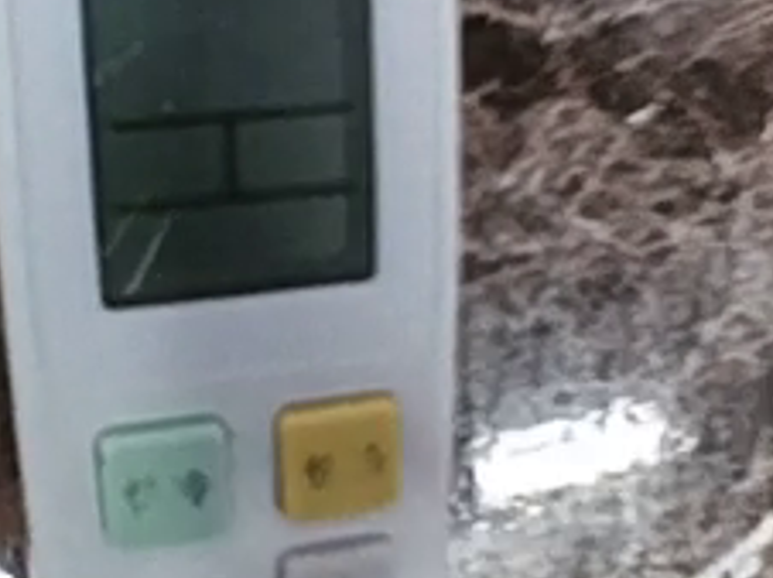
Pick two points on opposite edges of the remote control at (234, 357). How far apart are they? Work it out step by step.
Actual size ~ 3.5 cm
Edges: (7, 360), (455, 355)
Apparent size = sqrt((455 - 7)**2 + (360 - 355)**2) = 448 px
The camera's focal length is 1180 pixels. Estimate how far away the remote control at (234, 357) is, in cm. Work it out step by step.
Depth = focal length * actual size / apparent size = 1180 * 3.5 / 448 = 9.2 cm
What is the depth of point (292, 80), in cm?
8.4
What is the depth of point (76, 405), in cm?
8.6
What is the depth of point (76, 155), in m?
0.08
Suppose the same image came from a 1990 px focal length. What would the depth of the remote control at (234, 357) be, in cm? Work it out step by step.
Depth = focal length * actual size / apparent size = 1990 * 3.5 / 448 = 15.5 cm
